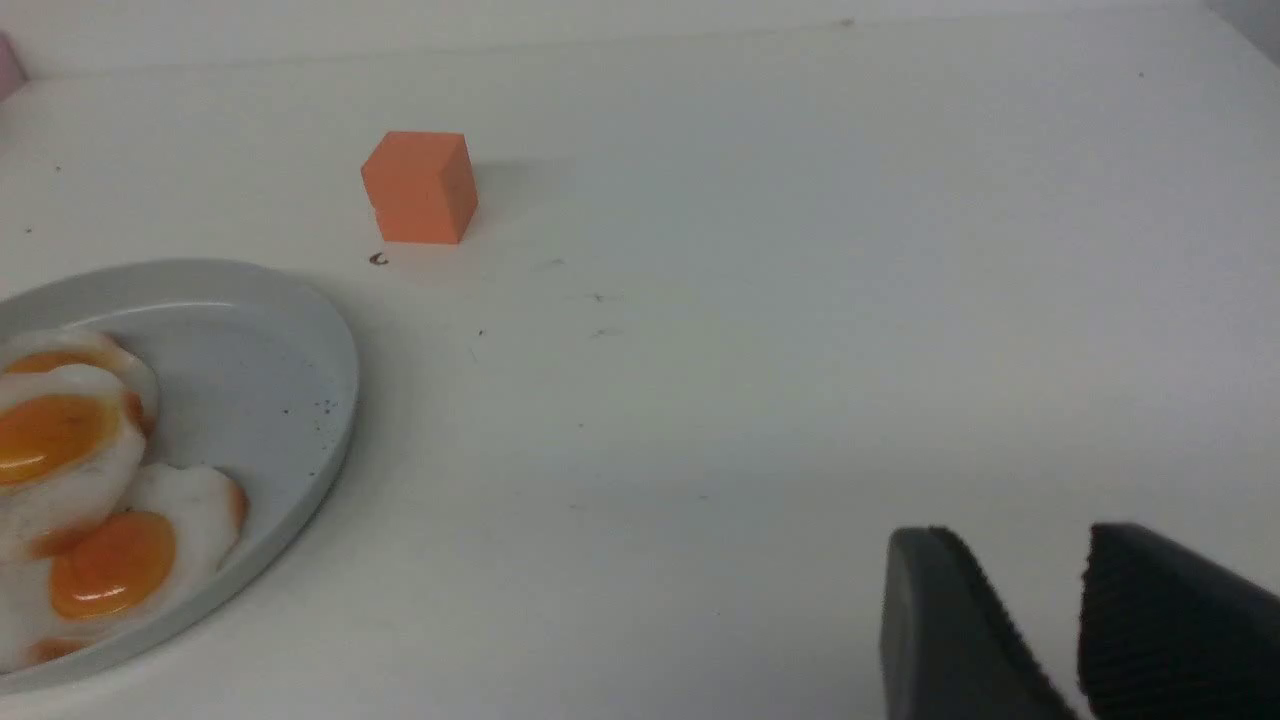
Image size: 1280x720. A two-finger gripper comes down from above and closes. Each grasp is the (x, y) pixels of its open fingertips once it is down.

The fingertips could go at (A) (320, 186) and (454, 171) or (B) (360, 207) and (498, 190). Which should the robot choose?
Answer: B

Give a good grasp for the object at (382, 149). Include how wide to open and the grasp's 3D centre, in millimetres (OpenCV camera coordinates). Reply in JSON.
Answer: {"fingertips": [[350, 211], [494, 224]], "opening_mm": 69, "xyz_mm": [-105, -70, 402]}

